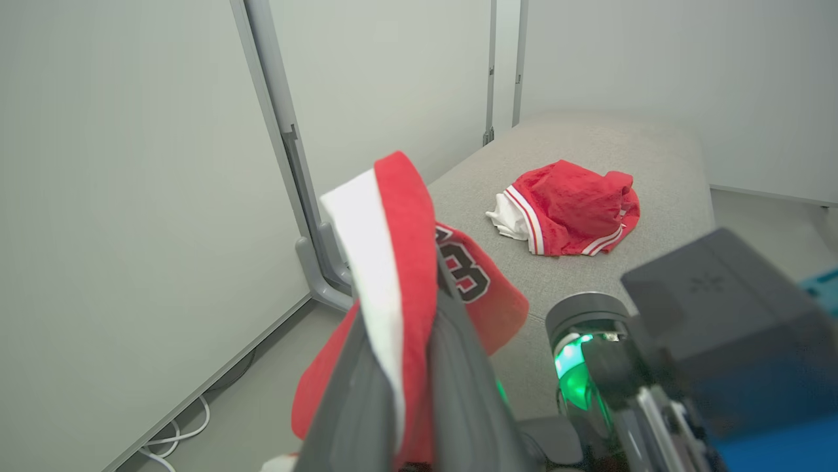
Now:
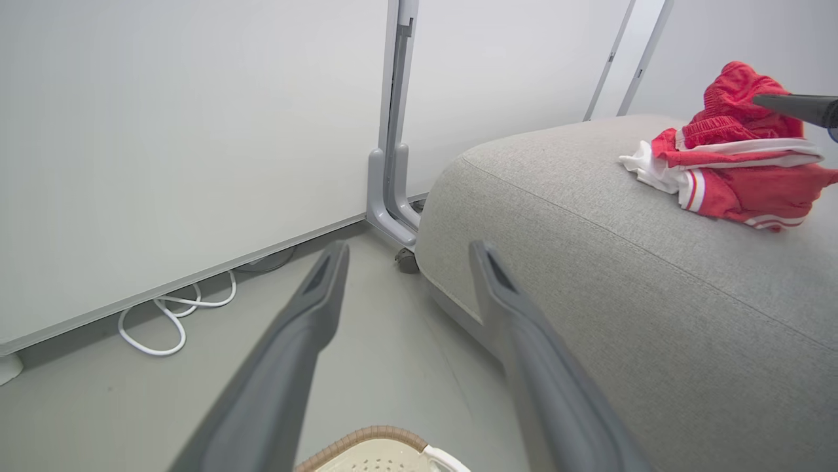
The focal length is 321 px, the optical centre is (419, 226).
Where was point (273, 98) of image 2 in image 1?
[186, 244]
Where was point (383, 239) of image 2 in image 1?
[333, 309]
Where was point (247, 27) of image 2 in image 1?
[141, 201]
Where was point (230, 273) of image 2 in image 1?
[201, 397]
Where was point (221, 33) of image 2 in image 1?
[119, 216]
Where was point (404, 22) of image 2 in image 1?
[287, 130]
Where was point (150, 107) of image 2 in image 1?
[77, 302]
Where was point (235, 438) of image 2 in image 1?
on the gripper
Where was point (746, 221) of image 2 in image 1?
[583, 252]
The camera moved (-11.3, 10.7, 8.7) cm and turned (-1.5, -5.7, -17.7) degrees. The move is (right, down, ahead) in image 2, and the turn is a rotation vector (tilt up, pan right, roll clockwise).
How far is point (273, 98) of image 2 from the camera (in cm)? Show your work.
Match in image 1: (186, 244)
Lens distortion: small
Corrected for the turn = (186, 244) rotated by (1.5, 5.7, 17.7) degrees = (237, 172)
Shift in y = 172 - 98 = 74 px
Pixels from centre = 172 - 226 = -54 px
Depth = (focal length * move down - pixels from centre * move ahead) / shift = (321 * 10.7 - (-54) * 8.7) / 74 = (3434.7 - (-469.8)) / 74 = 3904.5 / 74 = 52.8 cm
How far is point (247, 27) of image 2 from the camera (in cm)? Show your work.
Match in image 1: (141, 201)
Lens distortion: too large to triangulate
Depth by eye ~ 44.8 cm
